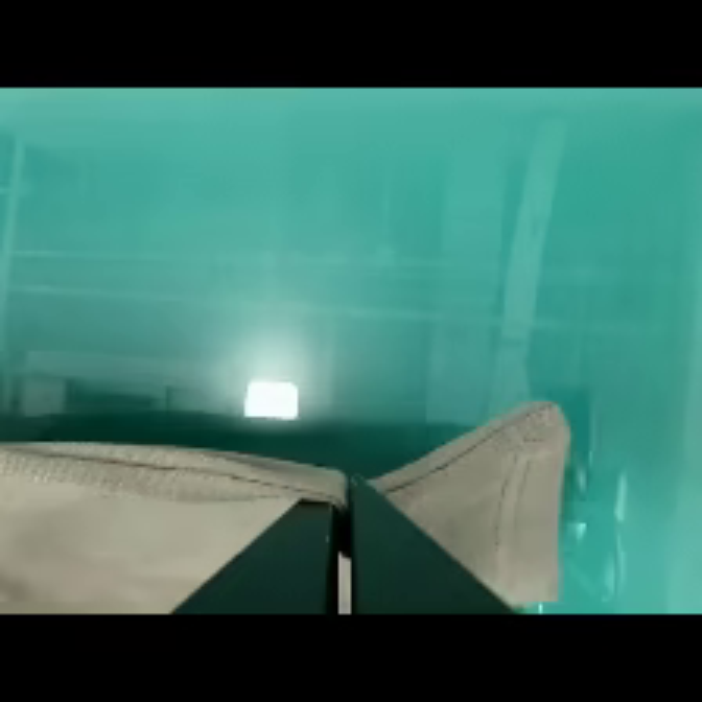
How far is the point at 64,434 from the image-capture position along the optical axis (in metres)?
0.298

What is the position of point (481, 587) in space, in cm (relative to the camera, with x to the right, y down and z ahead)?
(2.8, 3.1, 11.4)

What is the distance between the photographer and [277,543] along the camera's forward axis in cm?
12.9

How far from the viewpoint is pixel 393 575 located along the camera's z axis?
118mm

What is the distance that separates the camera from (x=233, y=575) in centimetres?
11.5

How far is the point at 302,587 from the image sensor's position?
0.112 m

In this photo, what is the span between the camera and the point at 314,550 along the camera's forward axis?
126 mm

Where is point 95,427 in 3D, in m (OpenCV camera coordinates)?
(-0.086, 0.016, 0.295)

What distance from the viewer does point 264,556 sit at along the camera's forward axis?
4.84 inches

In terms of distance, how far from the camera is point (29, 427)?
301mm

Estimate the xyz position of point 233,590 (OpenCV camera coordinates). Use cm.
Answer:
(-1.1, 3.1, 11.0)

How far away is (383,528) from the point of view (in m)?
0.137
